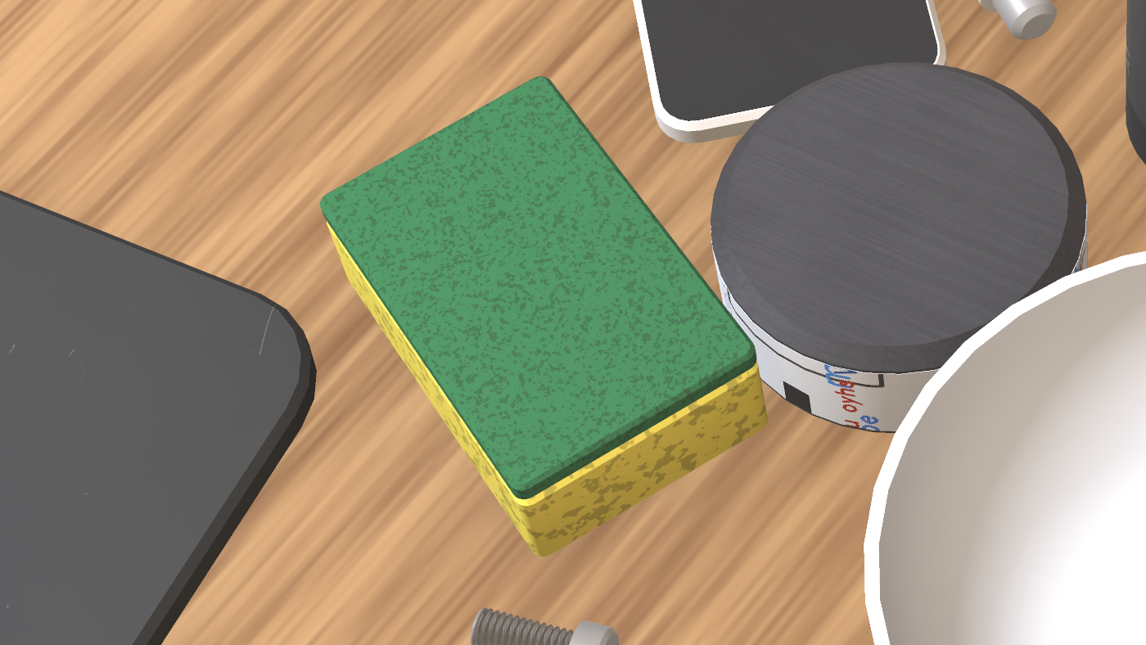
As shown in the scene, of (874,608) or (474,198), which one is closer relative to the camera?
(874,608)

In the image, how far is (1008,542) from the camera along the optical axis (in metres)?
0.641

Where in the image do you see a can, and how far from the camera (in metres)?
(889,231), 0.665 metres

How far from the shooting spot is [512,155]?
2.274 feet

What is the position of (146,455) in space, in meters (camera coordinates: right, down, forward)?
(-0.100, 0.031, 0.692)

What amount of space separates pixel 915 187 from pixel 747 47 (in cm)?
8.0

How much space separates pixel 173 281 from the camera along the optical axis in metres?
0.718

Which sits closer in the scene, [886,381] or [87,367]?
[886,381]

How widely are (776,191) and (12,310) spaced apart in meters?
0.190

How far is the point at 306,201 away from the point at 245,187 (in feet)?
0.056

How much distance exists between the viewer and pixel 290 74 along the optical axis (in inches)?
29.91

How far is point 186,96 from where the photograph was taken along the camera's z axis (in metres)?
0.761

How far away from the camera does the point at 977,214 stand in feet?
2.178

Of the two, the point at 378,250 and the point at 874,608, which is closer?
the point at 874,608

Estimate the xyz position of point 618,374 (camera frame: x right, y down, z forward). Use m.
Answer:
(0.010, 0.012, 0.656)

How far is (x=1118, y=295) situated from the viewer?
63.4 centimetres

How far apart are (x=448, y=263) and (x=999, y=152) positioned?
128mm

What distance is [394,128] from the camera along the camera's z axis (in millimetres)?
745
